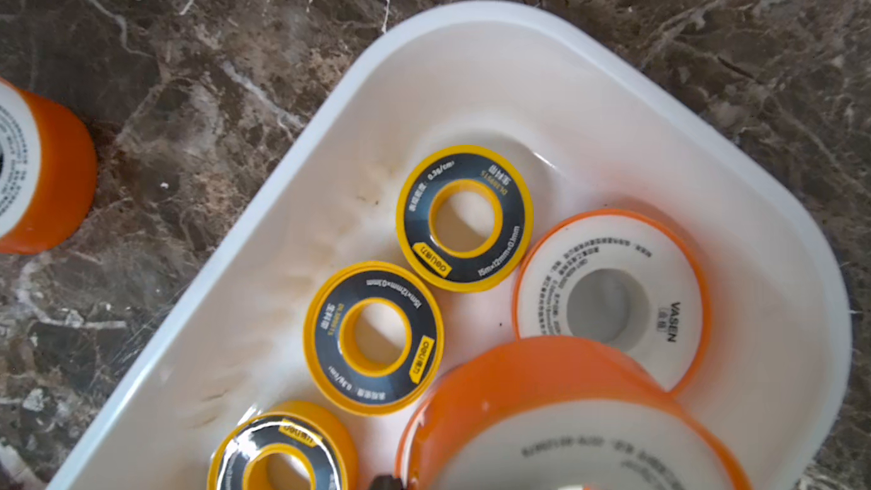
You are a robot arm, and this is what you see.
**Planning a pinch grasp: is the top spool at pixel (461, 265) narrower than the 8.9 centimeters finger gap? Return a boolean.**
true

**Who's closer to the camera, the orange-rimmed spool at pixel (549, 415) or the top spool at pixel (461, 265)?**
The closer one is the orange-rimmed spool.

